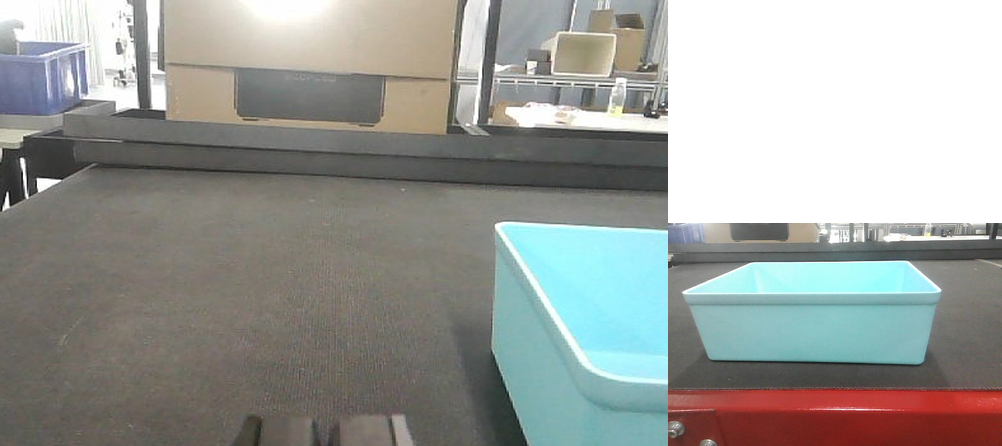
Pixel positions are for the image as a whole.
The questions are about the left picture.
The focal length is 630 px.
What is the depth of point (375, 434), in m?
0.099
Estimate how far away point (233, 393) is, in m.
0.414
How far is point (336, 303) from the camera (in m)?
0.554
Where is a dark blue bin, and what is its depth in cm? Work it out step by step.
Location: (15, 70)
Edge pixels: (7, 54), (7, 115)
Size in the image = 115 − 54 = 61 px
Physical size ≈ 13.7 cm
Distance = focal length × physical size / size in the image = 630 × 13.7 / 61 = 141.5 cm
